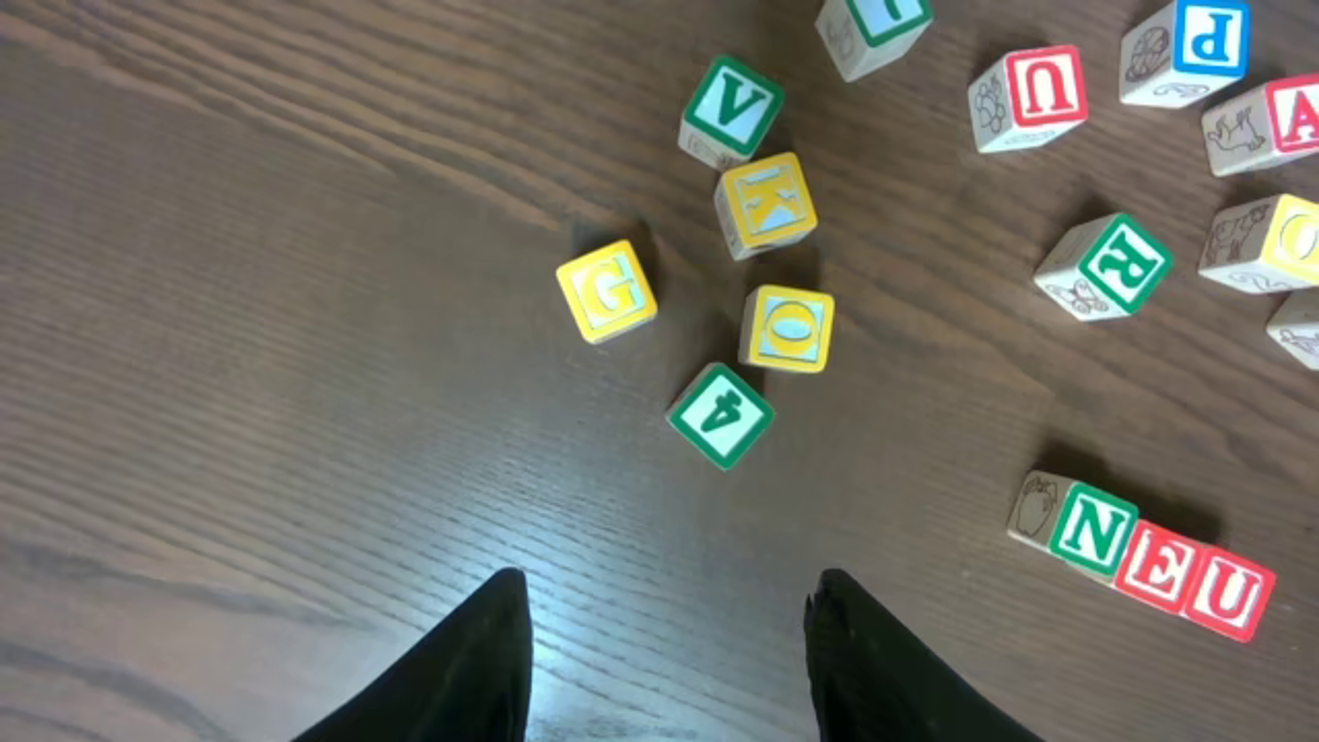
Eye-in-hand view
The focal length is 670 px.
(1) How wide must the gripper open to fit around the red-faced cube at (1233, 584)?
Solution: 0.030 m or so.
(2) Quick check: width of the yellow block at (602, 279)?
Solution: I'd put it at 0.029 m.
